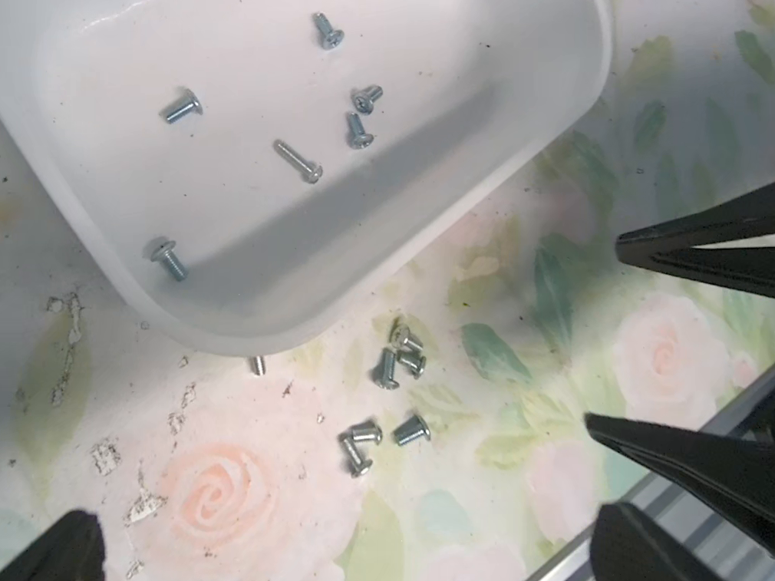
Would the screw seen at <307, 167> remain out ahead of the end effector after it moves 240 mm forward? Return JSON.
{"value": false}

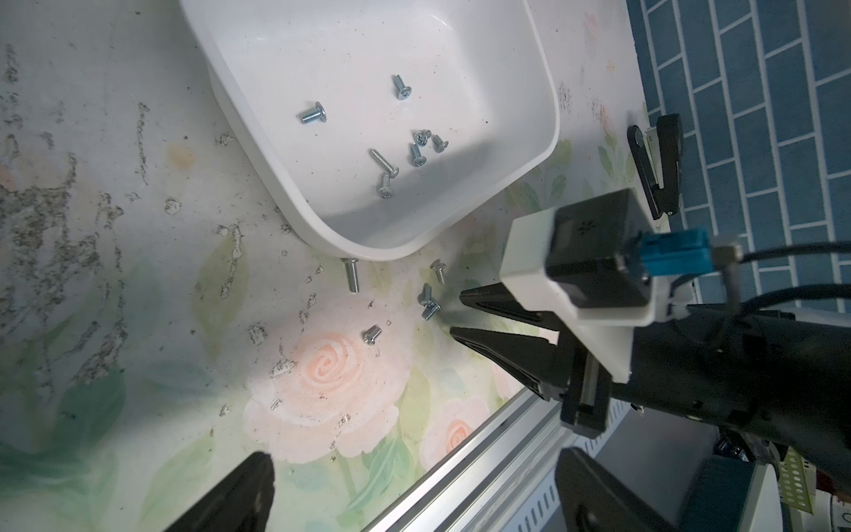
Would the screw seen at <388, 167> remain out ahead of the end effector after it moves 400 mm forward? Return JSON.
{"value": false}

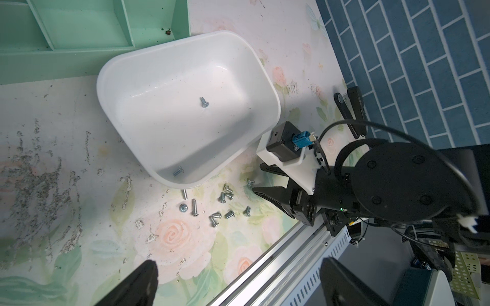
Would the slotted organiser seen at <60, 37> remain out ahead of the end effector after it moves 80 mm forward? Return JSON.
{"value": true}

